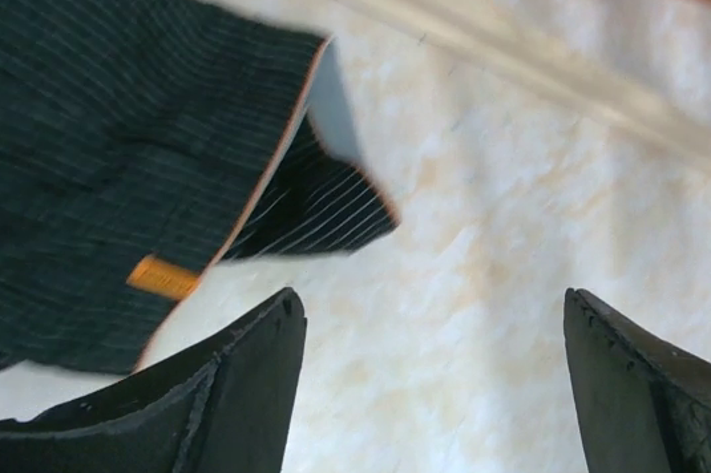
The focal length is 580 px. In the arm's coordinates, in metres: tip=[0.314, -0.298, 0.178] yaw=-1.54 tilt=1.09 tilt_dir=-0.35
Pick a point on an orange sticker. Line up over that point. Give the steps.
Orange sticker: at (164, 279)
Going straight down, the gripper lands at: (241, 294)
Error right in the picture ~ -0.042 m
Error up in the picture ~ 0.007 m
Picture right, in the arm's axes = (cos(yaw), sin(yaw)) = (cos(-1.54), sin(-1.54)) = (0.031, -1.000)
Picture up, in the arm's axes = (-sin(yaw), cos(yaw)) = (1.000, 0.031)
Move = error right * picture right + error up * picture up = -0.042 * (0.031, -1.000) + 0.007 * (1.000, 0.031) = (0.006, 0.042) m
Target = tip + move = (0.314, -0.298) + (0.006, 0.042) = (0.320, -0.256) m
Distance to move = sqrt(0.006**2 + 0.042**2) = 0.042 m
Lined up already (within 0.02 m)? 0.042 >= 0.02, so no
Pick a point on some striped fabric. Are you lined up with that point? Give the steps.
Striped fabric: at (81, 104)
Going straight down, the gripper lands at: (241, 294)
Error right in the picture ~ -0.076 m
Error up in the picture ~ 0.070 m
Picture right, in the arm's axes = (cos(yaw), sin(yaw)) = (cos(-1.54), sin(-1.54)) = (0.031, -1.000)
Picture up, in the arm's axes = (-sin(yaw), cos(yaw)) = (1.000, 0.031)
Move = error right * picture right + error up * picture up = -0.076 * (0.031, -1.000) + 0.070 * (1.000, 0.031) = (0.068, 0.078) m
Target = tip + move = (0.314, -0.298) + (0.068, 0.078) = (0.382, -0.220) m
Distance to move = sqrt(0.068**2 + 0.078**2) = 0.103 m
Lined up (within 0.02 m)? 0.103 >= 0.02, so no
